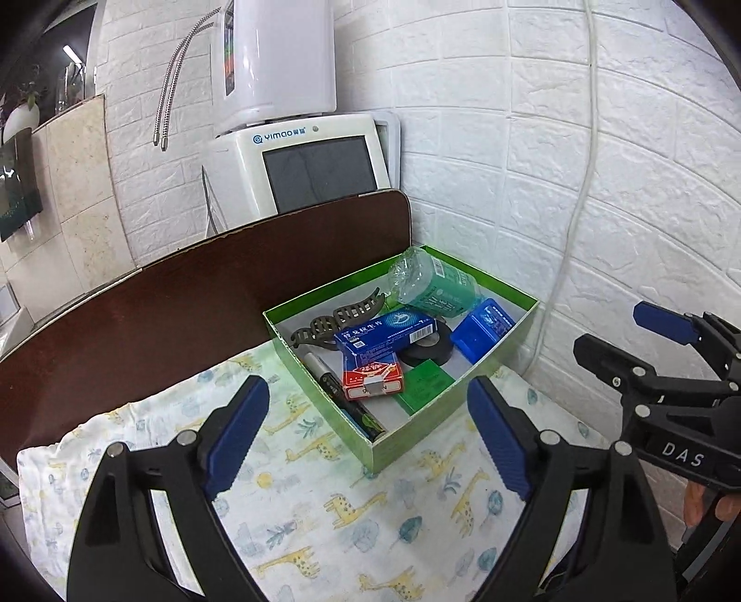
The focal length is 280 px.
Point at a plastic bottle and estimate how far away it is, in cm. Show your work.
Location: (431, 281)
Endpoints: (420, 311), (446, 263)
Size in pixels = √((446 - 420)² + (311 - 263)²) = 55 px
True size ≈ 6.4 cm
Depth = focal length × true size / size in pixels = 280 × 6.4 / 55 = 32.6 cm
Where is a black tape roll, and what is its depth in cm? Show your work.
Location: (429, 354)
Endpoints: (422, 339), (442, 364)
Size in pixels = √((442 - 422)² + (364 - 339)²) = 32 px
True size ≈ 3.9 cm
Depth = focal length × true size / size in pixels = 280 × 3.9 / 32 = 34.1 cm
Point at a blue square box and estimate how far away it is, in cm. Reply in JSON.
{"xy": [482, 331], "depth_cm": 29.7}
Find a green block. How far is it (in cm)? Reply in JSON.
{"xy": [423, 385], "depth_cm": 28.7}
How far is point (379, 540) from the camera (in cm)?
17.4
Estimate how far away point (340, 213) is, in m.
0.341
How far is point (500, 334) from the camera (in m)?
0.293
